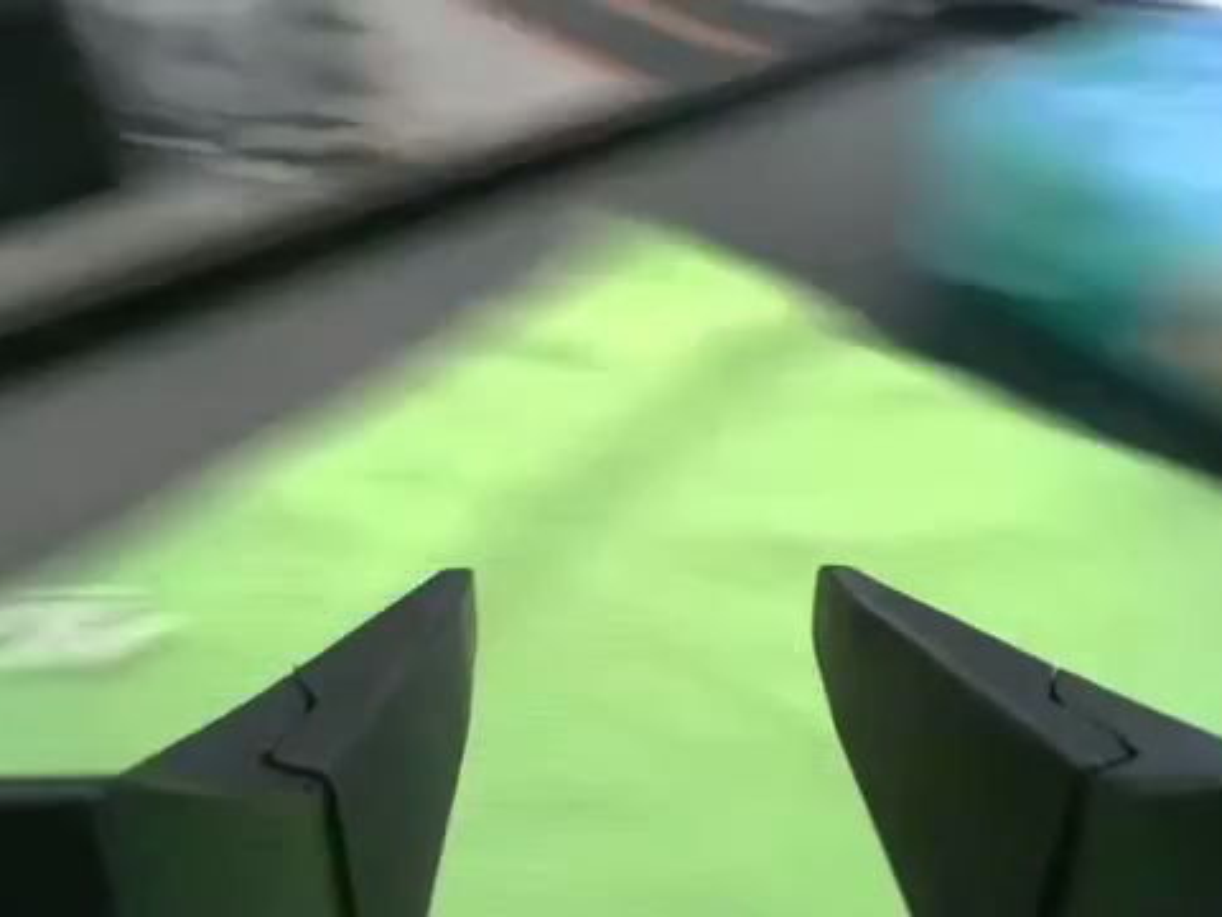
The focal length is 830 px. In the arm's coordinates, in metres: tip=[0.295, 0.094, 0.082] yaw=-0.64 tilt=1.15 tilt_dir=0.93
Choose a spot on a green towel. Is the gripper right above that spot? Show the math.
Green towel: at (660, 444)
Spot straight below the gripper: (615, 880)
Gap right in the picture ≈ 0.019 m
Gap up in the picture ≈ 0.138 m
Picture right, in the arm's axes = (cos(yaw), sin(yaw)) = (cos(-0.64), sin(-0.64)) = (0.802, -0.597)
Picture up, in the arm's axes = (-sin(yaw), cos(yaw)) = (0.597, 0.802)
Move = gap right × picture right + gap up × picture up = 0.019 × (0.802, -0.597) + 0.138 × (0.597, 0.802) = (0.098, 0.099) m
New position = tip + move = (0.295, 0.094) + (0.098, 0.099) = (0.393, 0.193) m
Length of the move = √(0.098² + 0.099²) = 0.139 m
Lined up (within 0.02 m)? 0.139 ≥ 0.02, so no
